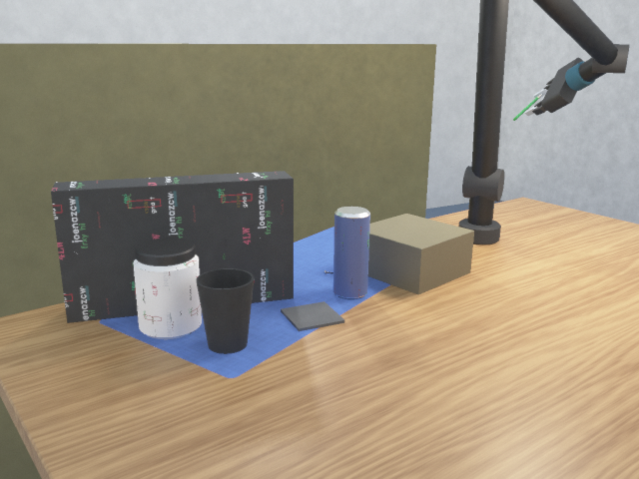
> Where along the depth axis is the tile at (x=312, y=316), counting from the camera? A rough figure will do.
About 0.88 m
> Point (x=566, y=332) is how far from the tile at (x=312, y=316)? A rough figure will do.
About 0.35 m
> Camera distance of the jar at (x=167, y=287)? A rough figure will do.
About 0.79 m
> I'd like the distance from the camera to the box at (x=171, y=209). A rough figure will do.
About 0.85 m
